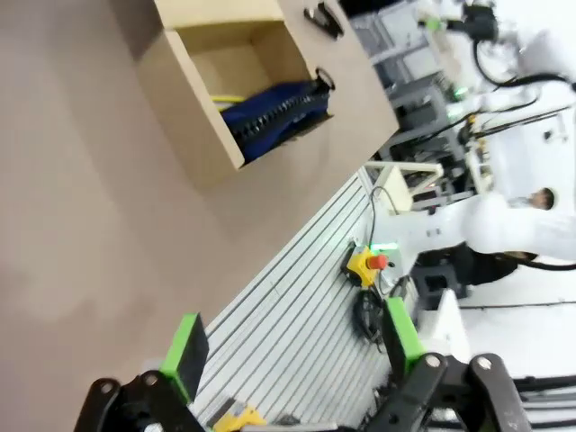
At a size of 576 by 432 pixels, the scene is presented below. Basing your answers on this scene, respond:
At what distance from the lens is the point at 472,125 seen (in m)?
2.420

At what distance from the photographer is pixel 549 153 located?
2.047 m

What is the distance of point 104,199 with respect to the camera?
0.304m

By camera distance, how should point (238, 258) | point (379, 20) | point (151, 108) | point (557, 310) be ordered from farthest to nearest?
point (379, 20) → point (557, 310) → point (238, 258) → point (151, 108)

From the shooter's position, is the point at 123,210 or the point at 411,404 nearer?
the point at 411,404

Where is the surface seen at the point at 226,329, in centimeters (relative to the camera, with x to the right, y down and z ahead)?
(-11.4, 19.1, 54.6)

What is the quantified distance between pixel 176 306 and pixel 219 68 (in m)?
0.342

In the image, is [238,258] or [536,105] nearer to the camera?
[238,258]

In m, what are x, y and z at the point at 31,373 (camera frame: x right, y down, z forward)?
(-0.244, 0.143, 0.211)

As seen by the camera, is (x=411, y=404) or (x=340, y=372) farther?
(x=340, y=372)

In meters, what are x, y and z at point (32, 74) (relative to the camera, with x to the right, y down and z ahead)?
(-0.278, -0.158, 0.246)

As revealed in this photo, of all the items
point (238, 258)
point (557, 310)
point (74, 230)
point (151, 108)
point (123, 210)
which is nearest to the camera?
point (74, 230)

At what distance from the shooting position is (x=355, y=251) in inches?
32.56

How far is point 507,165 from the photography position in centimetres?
199.8

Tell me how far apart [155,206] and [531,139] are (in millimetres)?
2802

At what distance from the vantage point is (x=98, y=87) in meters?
0.307

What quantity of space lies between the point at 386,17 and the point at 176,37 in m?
3.493

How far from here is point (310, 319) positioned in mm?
704

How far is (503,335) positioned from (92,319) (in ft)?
9.292

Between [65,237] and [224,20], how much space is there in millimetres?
317

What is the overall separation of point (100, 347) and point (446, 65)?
91.95 inches

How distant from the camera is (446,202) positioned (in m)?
2.343

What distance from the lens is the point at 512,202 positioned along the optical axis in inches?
79.23
